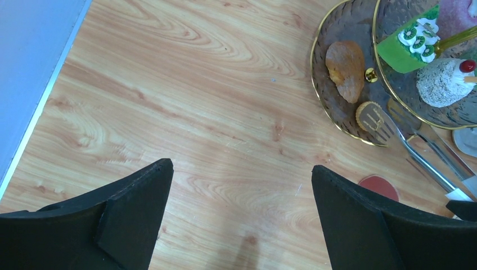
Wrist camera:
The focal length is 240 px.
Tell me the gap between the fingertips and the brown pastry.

Roughly 30.8 cm.

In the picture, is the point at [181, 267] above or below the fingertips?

In the picture, the point at [181, 267] is below the fingertips.

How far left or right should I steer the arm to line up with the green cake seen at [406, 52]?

Maybe 17.0 cm to the right.

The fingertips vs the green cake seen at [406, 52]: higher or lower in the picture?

In the picture, the fingertips appear lower than the green cake seen at [406, 52].

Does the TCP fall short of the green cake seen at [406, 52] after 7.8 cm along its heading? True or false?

true

